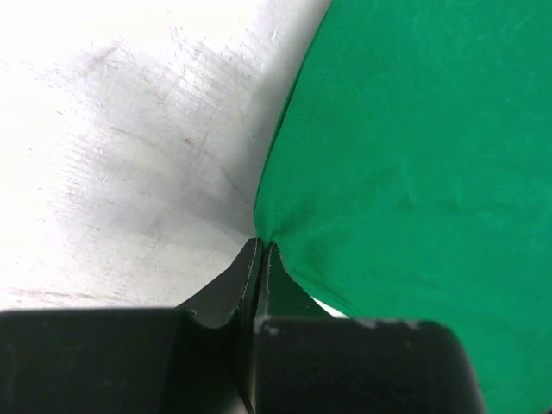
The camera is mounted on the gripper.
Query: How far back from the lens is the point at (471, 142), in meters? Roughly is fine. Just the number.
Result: 0.21
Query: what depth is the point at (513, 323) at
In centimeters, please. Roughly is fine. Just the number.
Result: 28
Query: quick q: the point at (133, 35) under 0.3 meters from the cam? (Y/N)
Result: Y.
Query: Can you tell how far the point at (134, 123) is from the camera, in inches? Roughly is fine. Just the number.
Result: 6
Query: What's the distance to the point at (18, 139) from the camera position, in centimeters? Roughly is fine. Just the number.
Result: 14
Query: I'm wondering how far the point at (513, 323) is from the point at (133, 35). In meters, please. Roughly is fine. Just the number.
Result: 0.34
